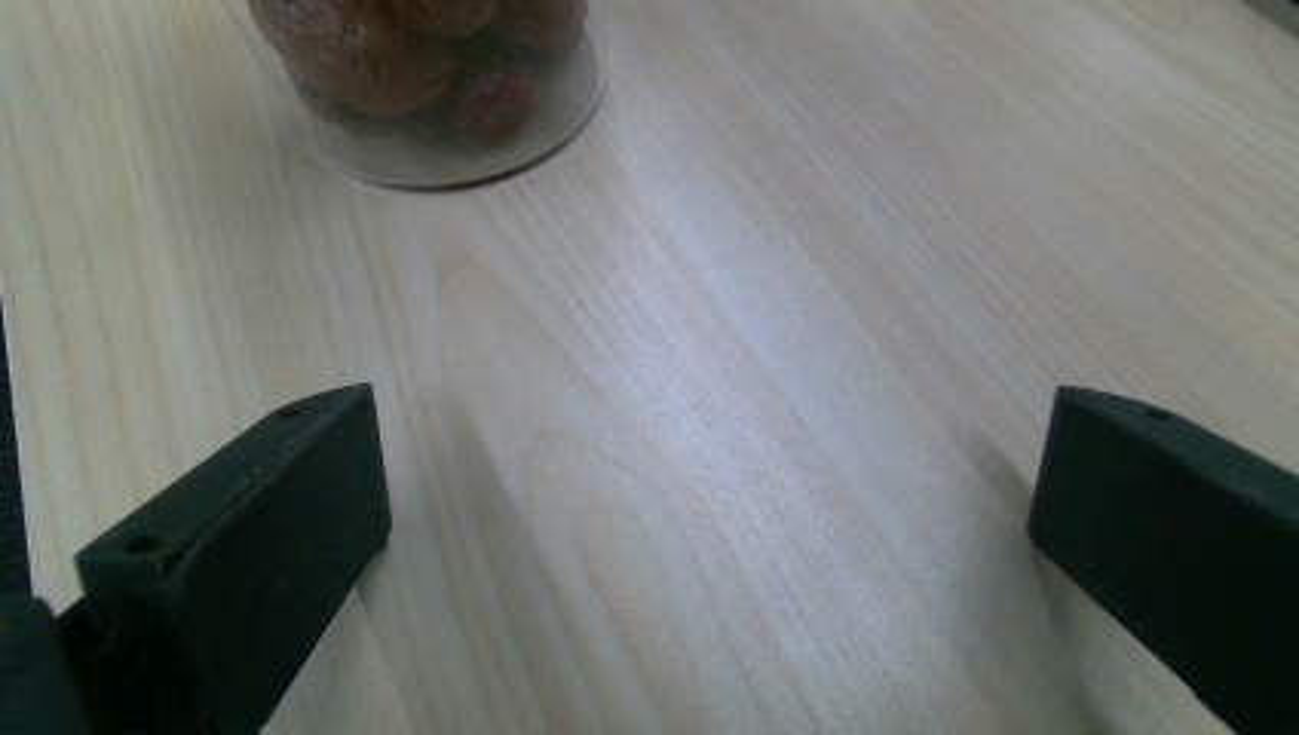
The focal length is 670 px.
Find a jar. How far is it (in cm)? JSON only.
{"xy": [448, 87], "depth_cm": 11.0}
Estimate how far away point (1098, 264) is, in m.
0.117
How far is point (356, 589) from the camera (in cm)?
9.2
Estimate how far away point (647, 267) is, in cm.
11.7
